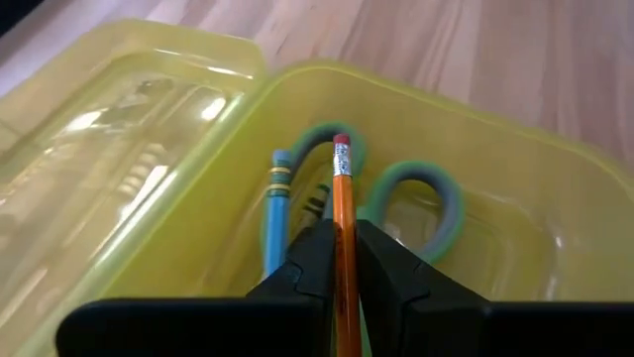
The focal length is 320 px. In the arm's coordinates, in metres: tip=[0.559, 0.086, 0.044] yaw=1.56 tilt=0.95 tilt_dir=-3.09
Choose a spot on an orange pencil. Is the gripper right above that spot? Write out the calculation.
Orange pencil: at (343, 183)
Where the gripper would land: (350, 264)
Offset right in the picture ≈ -0.001 m
Offset up in the picture ≈ 0.016 m
Picture right, in the arm's axes = (cos(yaw), sin(yaw)) = (cos(1.56), sin(1.56)) = (0.011, 1.000)
Picture up, in the arm's axes = (-sin(yaw), cos(yaw)) = (-1.000, 0.011)
Move = offset right × picture right + offset up × picture up = -0.001 × (0.011, 1.000) + 0.016 × (-1.000, 0.011) = (-0.016, -0.001) m
Goal = tip + move = (0.559, 0.086) + (-0.016, -0.001) = (0.543, 0.085) m
Length of the move = √((-0.016)² + (-0.001)²) = 0.016 m
Lined up (within 0.02 m)? 0.016 < 0.02, so yes
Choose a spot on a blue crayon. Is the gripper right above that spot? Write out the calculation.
Blue crayon: at (275, 202)
Where the gripper would land: (350, 264)
Offset right in the picture ≈ -0.027 m
Offset up in the picture ≈ 0.017 m
Picture right, in the arm's axes = (cos(yaw), sin(yaw)) = (cos(1.56), sin(1.56)) = (0.011, 1.000)
Picture up, in the arm's axes = (-sin(yaw), cos(yaw)) = (-1.000, 0.011)
Move = offset right × picture right + offset up × picture up = -0.027 × (0.011, 1.000) + 0.017 × (-1.000, 0.011) = (-0.017, -0.027) m
Goal = tip + move = (0.559, 0.086) + (-0.017, -0.027) = (0.542, 0.059) m
Length of the move = √((-0.017)² + (-0.027)²) = 0.032 m
Lined up (within 0.02 m)? 0.032 ≥ 0.02, so no
